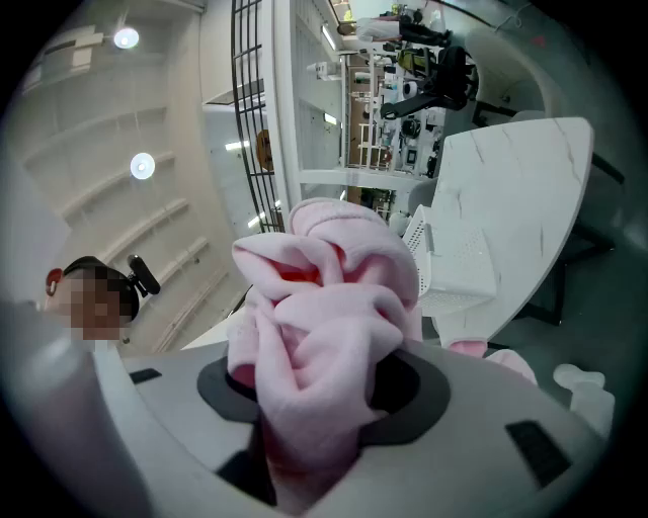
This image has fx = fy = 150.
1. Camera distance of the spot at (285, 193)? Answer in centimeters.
Approximately 289.4 cm
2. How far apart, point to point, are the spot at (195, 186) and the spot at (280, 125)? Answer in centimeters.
Approximately 363.4 cm
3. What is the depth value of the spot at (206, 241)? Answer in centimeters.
Approximately 473.5 cm
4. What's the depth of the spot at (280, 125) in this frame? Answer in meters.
Approximately 2.071 m
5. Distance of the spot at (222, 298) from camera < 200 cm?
Nope
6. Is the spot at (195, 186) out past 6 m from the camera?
Nope
